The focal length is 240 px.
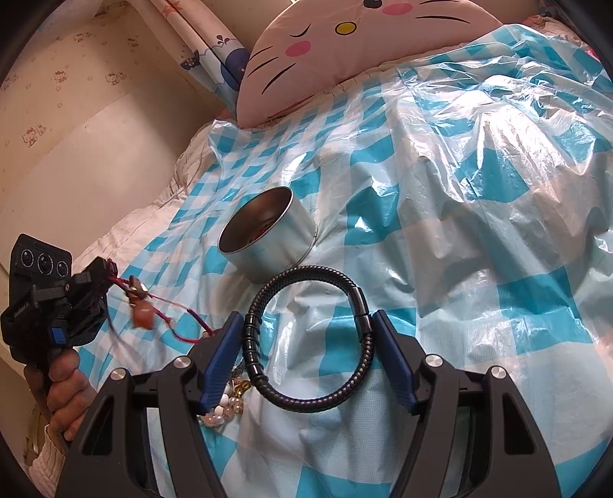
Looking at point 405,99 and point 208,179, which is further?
point 208,179

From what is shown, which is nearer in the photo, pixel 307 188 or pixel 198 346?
pixel 198 346

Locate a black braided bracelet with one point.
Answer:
(307, 337)

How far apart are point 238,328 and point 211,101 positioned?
1.447m

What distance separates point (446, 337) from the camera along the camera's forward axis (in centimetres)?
10.1

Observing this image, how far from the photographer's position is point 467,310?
10.8cm

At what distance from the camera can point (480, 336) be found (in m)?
0.084

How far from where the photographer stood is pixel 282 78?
68.3 centimetres

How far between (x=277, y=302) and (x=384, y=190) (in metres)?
0.135

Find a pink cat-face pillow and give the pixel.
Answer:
(364, 46)

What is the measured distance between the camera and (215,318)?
0.233 metres

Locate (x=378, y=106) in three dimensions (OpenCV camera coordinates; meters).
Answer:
(0.133, -0.284, 0.365)

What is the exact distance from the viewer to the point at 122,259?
43.4 cm

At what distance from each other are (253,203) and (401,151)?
0.178 metres

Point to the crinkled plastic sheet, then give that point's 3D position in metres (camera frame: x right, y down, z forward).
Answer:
(479, 192), at (0.116, -0.044, 0.125)

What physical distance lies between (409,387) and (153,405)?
0.292 feet

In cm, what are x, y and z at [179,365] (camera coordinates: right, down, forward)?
(-4.6, 3.9, 6.9)

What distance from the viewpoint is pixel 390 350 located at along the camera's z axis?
8.6 cm

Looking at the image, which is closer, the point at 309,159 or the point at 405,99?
the point at 405,99

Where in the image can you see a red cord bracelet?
[169,316]

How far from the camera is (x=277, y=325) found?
0.183 m
